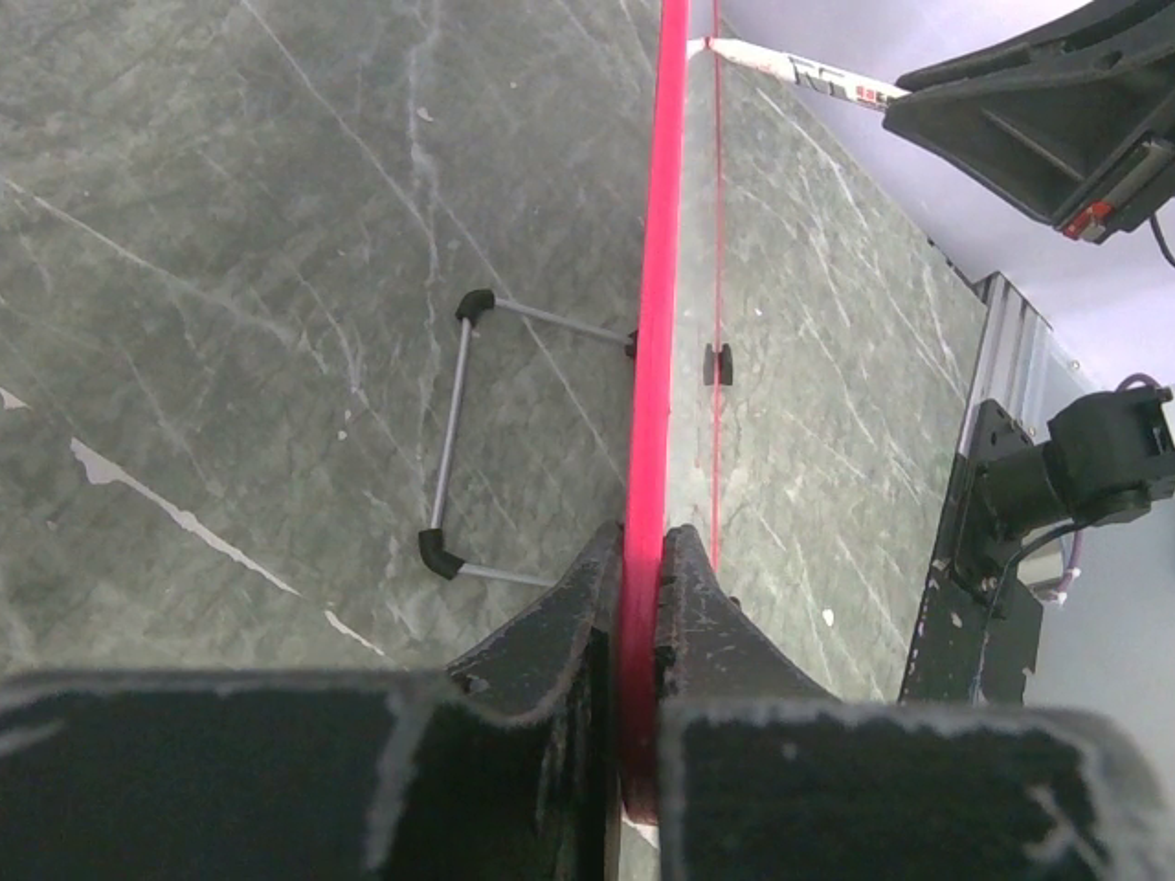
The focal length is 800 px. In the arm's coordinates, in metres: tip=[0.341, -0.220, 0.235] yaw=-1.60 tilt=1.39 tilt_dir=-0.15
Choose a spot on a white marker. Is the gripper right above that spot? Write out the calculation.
White marker: pixel (801, 72)
Spot straight below the gripper: (338, 696)
Gap right in the image ≈ 0.083 m
Gap up in the image ≈ 0.222 m
Image right, in the arm's axes = (cos(yaw), sin(yaw)) = (cos(-1.60), sin(-1.60)) = (-0.029, -1.000)
Image up, in the arm's axes = (-sin(yaw), cos(yaw)) = (1.000, -0.029)
Move = gap right × image right + gap up × image up = 0.083 × (-0.029, -1.000) + 0.222 × (1.000, -0.029) = (0.220, -0.089) m
Target = tip + move = (0.341, -0.220) + (0.220, -0.089) = (0.561, -0.309) m
Distance to move = √(0.220² + (-0.089)²) = 0.237 m
Lined up (within 0.02 m)? 0.237 ≥ 0.02, so no
